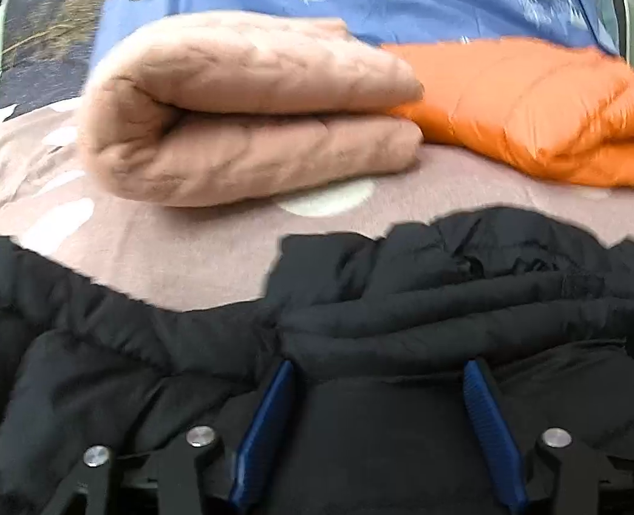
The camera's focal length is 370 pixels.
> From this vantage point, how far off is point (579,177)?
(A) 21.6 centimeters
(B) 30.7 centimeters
(A)
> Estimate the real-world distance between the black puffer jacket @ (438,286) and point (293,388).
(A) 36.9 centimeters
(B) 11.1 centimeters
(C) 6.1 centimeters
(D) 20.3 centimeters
(C)
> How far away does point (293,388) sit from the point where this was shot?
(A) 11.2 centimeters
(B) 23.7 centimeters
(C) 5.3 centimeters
(A)
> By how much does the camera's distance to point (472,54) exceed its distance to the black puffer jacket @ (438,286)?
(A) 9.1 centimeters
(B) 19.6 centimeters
(B)
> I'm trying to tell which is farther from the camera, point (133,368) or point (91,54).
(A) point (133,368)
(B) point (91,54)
(B)
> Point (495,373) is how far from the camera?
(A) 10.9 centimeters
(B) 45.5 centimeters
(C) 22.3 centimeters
(A)
